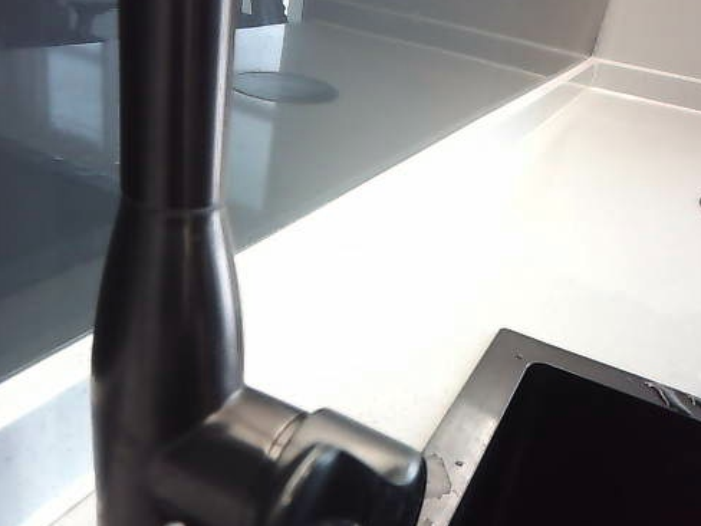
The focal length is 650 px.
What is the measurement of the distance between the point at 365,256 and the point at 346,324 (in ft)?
0.285

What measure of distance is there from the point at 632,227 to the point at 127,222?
54.6cm

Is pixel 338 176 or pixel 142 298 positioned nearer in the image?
pixel 142 298

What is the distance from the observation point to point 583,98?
1057 mm

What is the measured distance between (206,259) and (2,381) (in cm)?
11.5

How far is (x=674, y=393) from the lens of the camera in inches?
14.20

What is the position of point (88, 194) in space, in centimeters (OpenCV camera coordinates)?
(-9.6, -2.5, 23.7)

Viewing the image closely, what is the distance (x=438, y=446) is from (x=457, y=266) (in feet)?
0.658

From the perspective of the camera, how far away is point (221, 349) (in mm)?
164

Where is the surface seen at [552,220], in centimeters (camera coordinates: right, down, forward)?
(17.9, -3.7, 58.8)

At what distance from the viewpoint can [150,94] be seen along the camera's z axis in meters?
0.137

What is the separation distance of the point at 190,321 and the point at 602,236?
1.605ft

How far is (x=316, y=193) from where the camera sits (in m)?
0.405

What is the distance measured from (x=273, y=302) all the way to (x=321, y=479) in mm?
216

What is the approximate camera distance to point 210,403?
16.6 centimetres

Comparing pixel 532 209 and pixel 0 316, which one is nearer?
pixel 0 316

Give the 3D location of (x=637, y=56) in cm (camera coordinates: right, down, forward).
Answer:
(44.4, -31.9, 105.0)

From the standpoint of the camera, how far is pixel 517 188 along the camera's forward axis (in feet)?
2.145

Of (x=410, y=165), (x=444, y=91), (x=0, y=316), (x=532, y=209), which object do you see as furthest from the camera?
(x=532, y=209)

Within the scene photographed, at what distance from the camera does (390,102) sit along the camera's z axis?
461mm

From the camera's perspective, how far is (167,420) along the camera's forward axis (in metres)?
0.163

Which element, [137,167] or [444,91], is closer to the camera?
[137,167]

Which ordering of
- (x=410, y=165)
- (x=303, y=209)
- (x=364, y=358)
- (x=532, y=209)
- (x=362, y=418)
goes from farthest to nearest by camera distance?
(x=532, y=209)
(x=410, y=165)
(x=303, y=209)
(x=364, y=358)
(x=362, y=418)
